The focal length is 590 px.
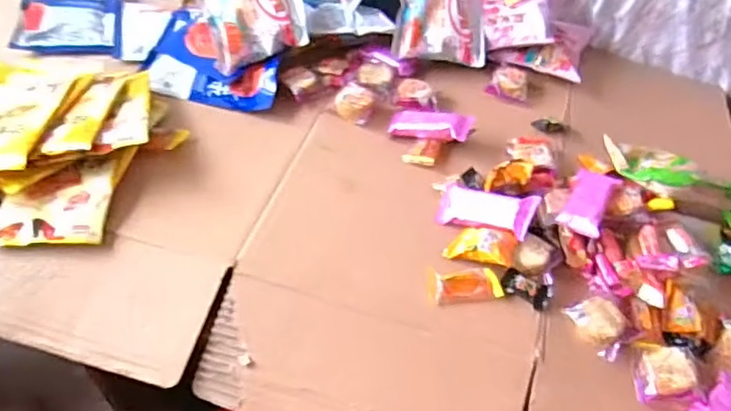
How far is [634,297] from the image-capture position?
0.548m

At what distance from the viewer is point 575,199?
579 millimetres

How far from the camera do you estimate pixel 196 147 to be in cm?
64.0

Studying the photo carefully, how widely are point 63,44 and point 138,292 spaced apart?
377 mm

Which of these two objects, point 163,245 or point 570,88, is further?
point 570,88

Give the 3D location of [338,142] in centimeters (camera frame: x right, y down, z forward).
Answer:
(-3.0, -7.0, 65.0)

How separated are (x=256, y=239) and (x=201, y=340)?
4.11 inches

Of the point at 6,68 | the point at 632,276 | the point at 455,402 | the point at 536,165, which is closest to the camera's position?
the point at 455,402

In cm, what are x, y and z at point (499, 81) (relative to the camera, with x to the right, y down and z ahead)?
(16.7, -15.4, 72.8)

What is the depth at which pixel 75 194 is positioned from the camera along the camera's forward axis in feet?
1.861

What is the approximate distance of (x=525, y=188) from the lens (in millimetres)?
603

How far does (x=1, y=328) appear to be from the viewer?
51.7cm

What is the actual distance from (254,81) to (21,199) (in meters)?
0.272

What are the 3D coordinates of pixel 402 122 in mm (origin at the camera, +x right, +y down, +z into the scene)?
(42, -94, 670)

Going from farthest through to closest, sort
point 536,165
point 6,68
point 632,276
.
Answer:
point 6,68 > point 536,165 > point 632,276

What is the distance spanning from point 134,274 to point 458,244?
301mm

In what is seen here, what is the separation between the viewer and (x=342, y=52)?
2.482 ft

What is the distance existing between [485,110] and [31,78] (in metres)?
0.517

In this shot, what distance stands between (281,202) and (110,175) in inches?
6.68

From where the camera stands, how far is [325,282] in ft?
1.745

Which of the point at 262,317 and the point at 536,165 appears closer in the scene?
the point at 262,317

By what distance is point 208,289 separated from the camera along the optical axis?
53.1cm

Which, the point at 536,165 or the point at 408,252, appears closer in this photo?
the point at 408,252
